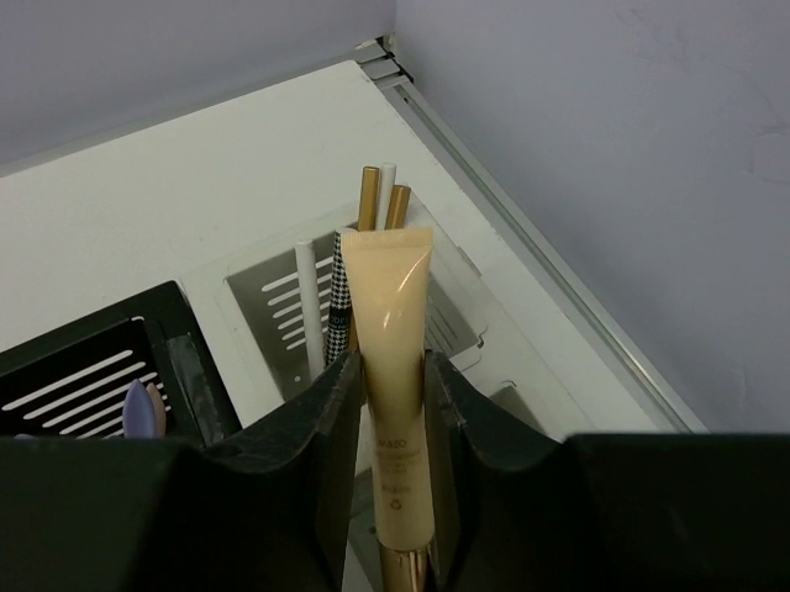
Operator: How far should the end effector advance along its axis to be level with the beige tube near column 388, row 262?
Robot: I'd say 1.0 centimeters.
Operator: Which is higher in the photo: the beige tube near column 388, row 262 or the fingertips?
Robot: The beige tube near column 388, row 262 is higher in the photo.
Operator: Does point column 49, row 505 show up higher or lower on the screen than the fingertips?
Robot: In the shot, point column 49, row 505 appears lower than the fingertips.
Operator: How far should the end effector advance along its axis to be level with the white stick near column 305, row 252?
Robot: I'd say 6.1 centimeters.
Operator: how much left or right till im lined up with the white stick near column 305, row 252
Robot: Best guess: 3.5 centimeters left.
